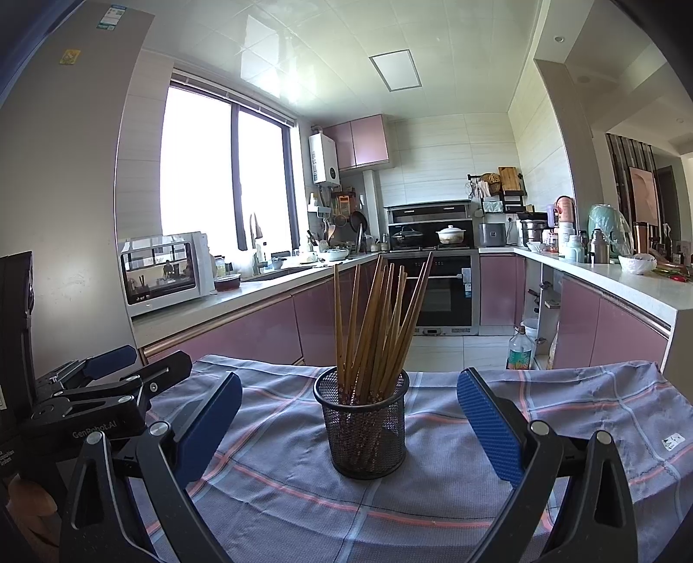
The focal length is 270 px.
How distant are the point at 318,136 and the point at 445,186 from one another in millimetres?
1409

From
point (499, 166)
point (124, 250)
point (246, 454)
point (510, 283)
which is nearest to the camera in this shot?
point (246, 454)

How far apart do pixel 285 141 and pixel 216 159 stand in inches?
38.01

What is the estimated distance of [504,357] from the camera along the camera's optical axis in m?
1.747

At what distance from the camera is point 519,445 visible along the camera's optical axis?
61mm

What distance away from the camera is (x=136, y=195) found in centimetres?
88.8

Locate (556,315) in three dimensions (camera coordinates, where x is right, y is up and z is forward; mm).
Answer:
(1275, -96, 1260)

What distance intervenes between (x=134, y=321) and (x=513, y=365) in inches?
77.57

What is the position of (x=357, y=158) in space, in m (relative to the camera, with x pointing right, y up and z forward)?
(0.092, 1.484, 2.522)

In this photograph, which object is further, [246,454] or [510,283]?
[510,283]

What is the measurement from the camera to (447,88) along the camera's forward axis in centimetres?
168.7

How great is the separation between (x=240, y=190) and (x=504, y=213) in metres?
2.443

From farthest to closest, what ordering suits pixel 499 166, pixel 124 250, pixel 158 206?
pixel 499 166
pixel 158 206
pixel 124 250

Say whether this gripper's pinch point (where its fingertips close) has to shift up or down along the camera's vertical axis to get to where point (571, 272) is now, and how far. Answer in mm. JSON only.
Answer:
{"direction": "up", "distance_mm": 153}

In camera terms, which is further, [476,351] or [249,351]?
[476,351]

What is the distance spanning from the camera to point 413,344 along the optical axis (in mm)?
2248

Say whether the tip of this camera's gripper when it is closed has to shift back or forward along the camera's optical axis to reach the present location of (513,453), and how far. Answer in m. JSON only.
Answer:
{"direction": "back", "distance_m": 0.067}

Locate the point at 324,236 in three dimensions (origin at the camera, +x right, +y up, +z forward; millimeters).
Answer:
(-230, 601, 2481)

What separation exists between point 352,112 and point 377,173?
756 mm

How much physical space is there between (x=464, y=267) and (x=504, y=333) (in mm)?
716

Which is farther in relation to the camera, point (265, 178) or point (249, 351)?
point (265, 178)

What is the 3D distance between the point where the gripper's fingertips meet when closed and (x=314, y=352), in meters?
1.257

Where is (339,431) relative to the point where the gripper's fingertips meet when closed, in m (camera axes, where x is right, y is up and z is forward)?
(-0.009, -0.083, 0.091)

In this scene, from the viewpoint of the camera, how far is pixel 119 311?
0.405 m

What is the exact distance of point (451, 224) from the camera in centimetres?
240.8

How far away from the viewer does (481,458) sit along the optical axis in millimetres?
214

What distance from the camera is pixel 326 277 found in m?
1.492
